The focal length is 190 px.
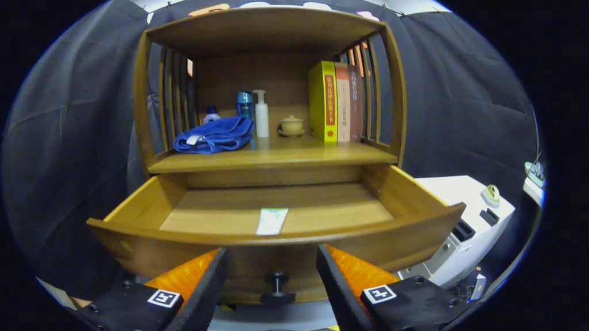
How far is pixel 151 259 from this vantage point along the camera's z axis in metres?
0.159

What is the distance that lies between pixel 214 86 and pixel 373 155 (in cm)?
66.3

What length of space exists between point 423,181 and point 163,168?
91.5cm

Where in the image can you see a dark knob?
(277, 288)

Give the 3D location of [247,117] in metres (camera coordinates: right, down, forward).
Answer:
(-0.172, -0.207, 0.667)

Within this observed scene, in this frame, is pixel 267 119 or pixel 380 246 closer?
pixel 380 246

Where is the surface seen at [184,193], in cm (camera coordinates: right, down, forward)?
(-31.8, 8.9, 47.5)

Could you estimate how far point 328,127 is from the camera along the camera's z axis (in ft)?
1.952

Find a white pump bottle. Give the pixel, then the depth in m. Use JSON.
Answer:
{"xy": [262, 114], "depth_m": 0.685}

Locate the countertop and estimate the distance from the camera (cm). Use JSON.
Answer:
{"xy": [278, 155], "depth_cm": 42.3}

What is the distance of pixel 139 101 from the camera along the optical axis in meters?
0.288

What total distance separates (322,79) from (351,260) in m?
0.580

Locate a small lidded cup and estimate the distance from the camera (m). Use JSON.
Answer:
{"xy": [291, 125], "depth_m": 0.676}

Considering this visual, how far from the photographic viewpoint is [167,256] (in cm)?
15.8

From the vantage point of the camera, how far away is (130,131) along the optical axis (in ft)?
2.497

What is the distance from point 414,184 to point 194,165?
1.468 ft

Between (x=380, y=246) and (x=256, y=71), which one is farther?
(x=256, y=71)

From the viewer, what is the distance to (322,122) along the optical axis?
0.615 metres

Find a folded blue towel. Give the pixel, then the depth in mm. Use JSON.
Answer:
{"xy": [214, 134], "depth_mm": 468}

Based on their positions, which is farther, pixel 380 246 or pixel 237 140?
pixel 237 140

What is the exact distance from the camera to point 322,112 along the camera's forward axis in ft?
1.936

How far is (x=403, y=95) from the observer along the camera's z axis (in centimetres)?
36.6
